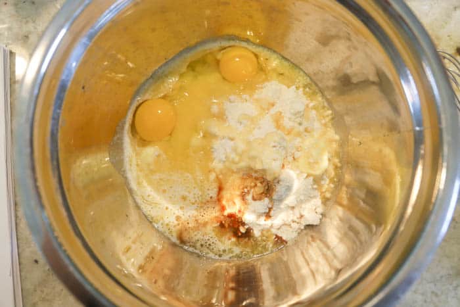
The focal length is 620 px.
Is the white powder at (274, 155)'s width under 0.078 m?
Answer: nope
Find the true width of the batter ingredient mixture at (230, 150). In meters, please.
Answer: 0.184
Can you estimate how wide the raw egg at (154, 119) actually is? In meters, please.
Answer: 0.038
